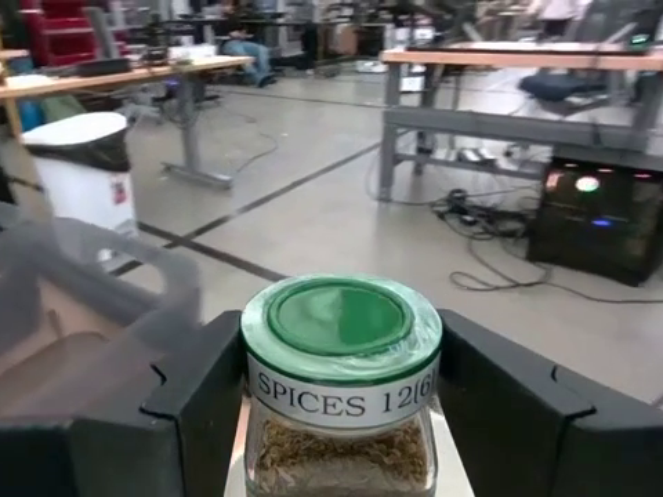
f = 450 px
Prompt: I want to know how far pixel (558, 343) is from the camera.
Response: The depth is 159 cm.

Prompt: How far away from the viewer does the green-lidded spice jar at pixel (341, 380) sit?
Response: 8 cm from the camera.

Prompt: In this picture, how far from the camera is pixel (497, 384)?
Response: About 8 cm.

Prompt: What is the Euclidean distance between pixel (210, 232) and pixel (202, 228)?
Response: 8 cm

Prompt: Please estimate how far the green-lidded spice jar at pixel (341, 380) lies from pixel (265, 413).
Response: Just about 2 cm.

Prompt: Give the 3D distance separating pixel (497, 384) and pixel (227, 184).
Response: Close to 293 cm.

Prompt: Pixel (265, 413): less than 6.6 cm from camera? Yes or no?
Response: No

